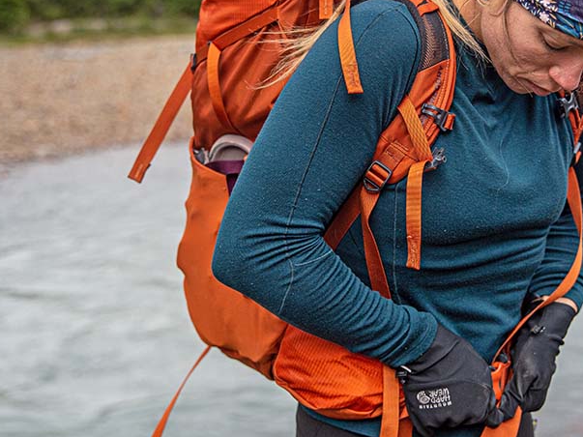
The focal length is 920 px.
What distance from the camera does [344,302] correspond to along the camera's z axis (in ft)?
4.28

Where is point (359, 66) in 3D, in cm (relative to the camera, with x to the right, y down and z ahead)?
(9, -20, 120)

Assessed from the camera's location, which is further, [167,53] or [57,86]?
[167,53]

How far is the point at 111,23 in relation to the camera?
23167mm

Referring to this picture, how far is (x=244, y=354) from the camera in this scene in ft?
5.06

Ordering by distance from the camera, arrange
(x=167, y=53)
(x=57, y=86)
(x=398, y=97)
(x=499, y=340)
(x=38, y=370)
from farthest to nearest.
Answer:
1. (x=167, y=53)
2. (x=57, y=86)
3. (x=38, y=370)
4. (x=499, y=340)
5. (x=398, y=97)

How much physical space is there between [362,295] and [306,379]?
0.64 ft

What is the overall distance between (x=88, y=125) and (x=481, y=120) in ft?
36.9

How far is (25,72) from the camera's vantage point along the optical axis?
51.8ft

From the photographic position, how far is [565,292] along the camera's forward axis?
5.42 feet

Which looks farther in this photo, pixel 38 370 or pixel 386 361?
pixel 38 370

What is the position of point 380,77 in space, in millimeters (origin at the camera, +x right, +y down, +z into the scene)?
(118, -187, 1213)

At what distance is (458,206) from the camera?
1.33 m

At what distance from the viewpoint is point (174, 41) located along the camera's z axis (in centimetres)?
2018

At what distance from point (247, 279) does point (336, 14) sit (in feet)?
1.29

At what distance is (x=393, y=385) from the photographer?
141 centimetres

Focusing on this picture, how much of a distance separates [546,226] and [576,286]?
10.6 inches

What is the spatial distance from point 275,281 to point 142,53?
56.4 ft

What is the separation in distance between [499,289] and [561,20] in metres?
0.46

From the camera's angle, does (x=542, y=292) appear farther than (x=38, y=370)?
No

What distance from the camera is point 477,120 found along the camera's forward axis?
1343 millimetres

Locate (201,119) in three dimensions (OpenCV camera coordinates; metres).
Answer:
(-0.15, -0.17, 1.56)

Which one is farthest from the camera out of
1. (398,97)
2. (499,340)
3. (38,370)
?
(38,370)
